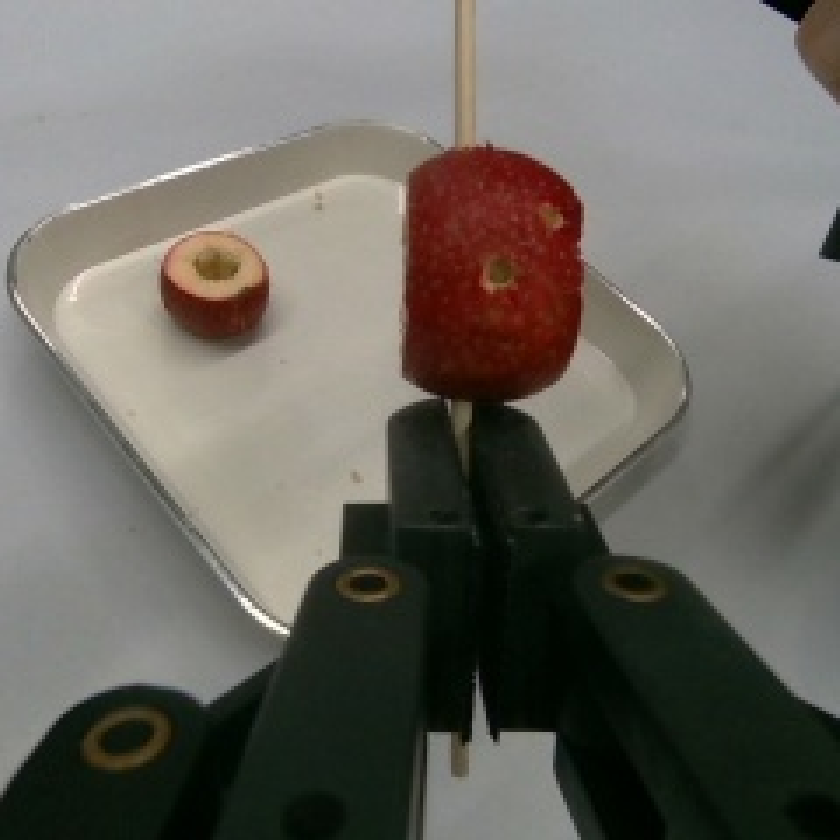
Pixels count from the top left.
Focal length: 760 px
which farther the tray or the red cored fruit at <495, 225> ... The tray
